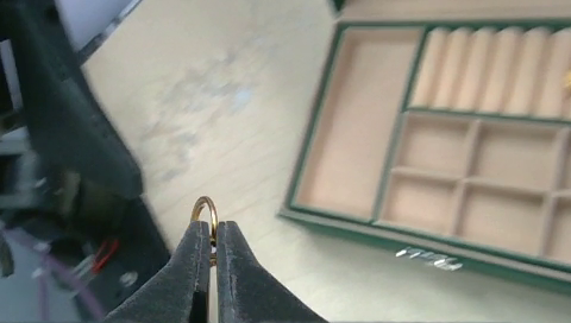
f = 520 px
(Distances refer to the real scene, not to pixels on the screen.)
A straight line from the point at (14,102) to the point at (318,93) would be 9.5 inches long.
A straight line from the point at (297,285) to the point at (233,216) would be 3.7 inches long.
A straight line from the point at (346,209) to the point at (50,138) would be 9.0 inches long.
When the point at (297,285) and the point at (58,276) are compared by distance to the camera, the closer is the point at (297,285).
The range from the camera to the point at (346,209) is 15.1 inches.
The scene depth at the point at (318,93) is 16.2 inches.
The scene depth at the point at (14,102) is 8.7 inches.
